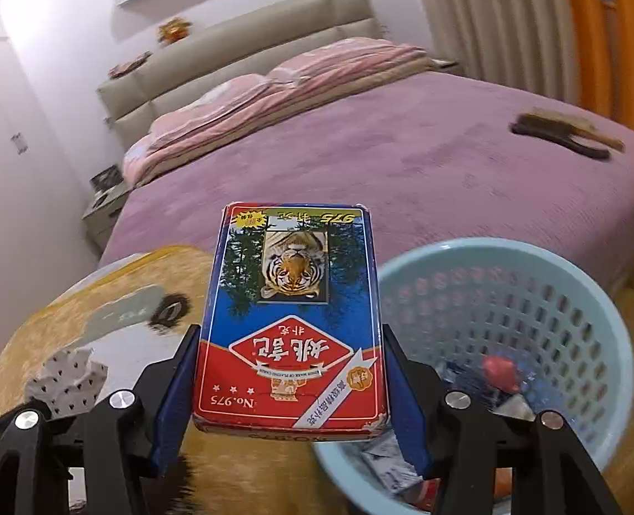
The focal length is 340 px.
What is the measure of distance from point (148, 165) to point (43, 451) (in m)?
1.68

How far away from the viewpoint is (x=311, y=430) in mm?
91

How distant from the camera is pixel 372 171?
86.9cm

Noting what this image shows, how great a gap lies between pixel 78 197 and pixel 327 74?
6.250ft

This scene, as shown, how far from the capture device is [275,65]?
6.124ft

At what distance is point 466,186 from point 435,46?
86.24 inches

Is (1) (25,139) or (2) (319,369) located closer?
(2) (319,369)

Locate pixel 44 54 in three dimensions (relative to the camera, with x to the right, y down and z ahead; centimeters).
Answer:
(-187.7, -143.2, 149.2)

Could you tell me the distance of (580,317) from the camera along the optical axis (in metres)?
0.24

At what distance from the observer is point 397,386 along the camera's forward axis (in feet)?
0.30

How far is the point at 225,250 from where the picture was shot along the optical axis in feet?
0.41

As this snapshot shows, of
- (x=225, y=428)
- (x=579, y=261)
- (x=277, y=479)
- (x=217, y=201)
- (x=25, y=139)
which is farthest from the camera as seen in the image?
(x=25, y=139)

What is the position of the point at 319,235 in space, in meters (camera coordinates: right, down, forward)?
(0.001, -0.008, 0.128)

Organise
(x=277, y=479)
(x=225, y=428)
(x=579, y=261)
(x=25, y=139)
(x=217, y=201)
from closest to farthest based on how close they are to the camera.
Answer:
(x=225, y=428) < (x=277, y=479) < (x=579, y=261) < (x=217, y=201) < (x=25, y=139)

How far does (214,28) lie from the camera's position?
1753 mm

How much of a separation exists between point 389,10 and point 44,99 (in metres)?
2.64

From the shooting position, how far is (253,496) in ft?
0.58

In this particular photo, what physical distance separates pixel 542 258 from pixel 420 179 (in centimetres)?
53.3

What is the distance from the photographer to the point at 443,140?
89.2cm

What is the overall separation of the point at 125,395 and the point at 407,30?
2847 mm

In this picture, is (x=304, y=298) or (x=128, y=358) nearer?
(x=304, y=298)

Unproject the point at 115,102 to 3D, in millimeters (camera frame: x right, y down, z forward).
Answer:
(-1268, -993, 1745)

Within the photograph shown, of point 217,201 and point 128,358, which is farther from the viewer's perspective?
point 217,201
